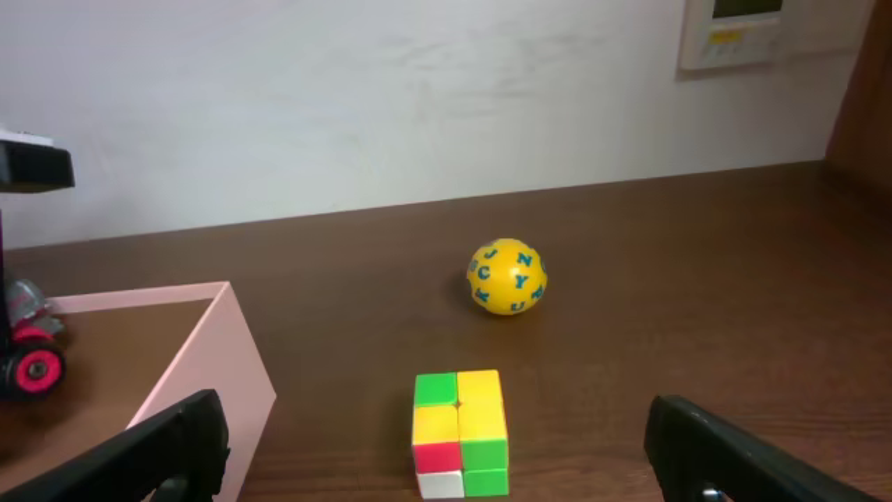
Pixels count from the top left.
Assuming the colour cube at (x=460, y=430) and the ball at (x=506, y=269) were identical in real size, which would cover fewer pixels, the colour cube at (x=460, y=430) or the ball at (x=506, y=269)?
the ball
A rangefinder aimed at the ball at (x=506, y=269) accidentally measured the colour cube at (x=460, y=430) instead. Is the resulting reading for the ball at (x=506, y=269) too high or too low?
too low
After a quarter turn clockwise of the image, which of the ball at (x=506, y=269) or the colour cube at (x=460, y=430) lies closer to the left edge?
the colour cube
